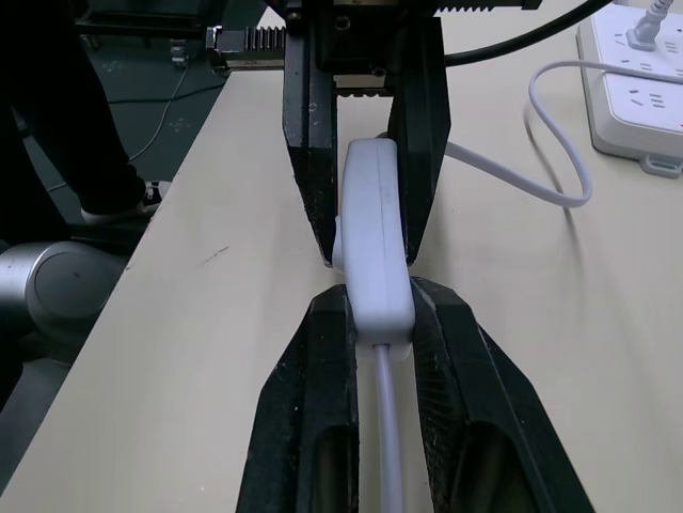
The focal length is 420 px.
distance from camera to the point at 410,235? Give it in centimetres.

12.0 centimeters

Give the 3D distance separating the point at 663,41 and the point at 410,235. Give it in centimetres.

36.3 centimeters

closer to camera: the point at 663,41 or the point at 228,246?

the point at 228,246

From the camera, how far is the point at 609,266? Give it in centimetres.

23.1 centimeters

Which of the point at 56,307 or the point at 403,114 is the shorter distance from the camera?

the point at 403,114

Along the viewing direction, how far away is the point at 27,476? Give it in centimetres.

15.8 centimeters

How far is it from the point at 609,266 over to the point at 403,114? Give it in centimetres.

17.4 centimeters

